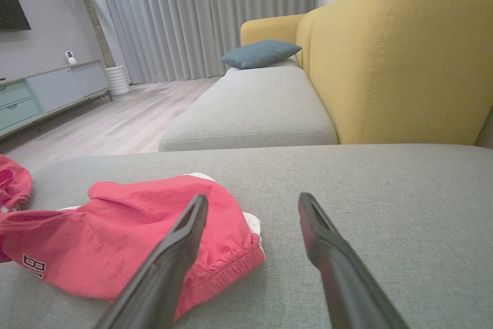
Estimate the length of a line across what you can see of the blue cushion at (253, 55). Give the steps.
True size: about 52.7 cm
Edges: (226, 63), (295, 44)
Size in the image = sqrt((295 - 226)^2 + (63 - 44)^2) = 72 px
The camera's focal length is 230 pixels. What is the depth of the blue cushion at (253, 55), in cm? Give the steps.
Depth = focal length * true size / size in the image = 230 * 52.7 / 72 = 168.3 cm
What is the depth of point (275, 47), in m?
1.609
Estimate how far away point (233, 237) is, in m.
0.204
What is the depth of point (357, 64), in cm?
52.1
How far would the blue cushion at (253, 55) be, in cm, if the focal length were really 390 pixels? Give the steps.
Depth = focal length * true size / size in the image = 390 * 52.7 / 72 = 285.5 cm
